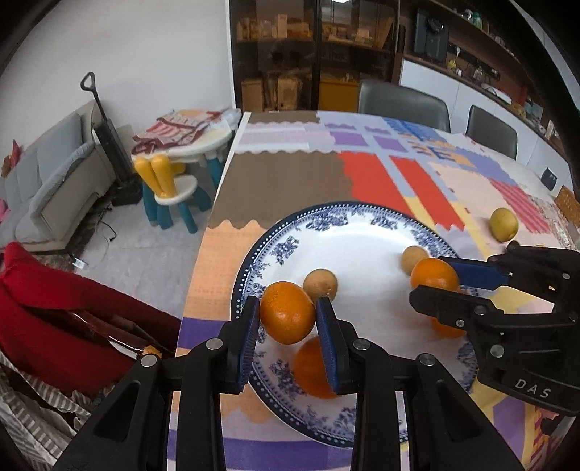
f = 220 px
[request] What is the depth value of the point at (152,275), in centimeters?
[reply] 100.5 centimeters
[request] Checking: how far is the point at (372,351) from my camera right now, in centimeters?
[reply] 7.1 centimeters
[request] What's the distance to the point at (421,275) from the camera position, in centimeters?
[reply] 11.6 centimeters
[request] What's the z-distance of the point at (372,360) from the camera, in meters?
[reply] 0.066 meters
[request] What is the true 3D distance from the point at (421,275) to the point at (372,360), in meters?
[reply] 0.075 meters
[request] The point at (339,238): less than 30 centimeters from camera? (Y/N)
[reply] Y
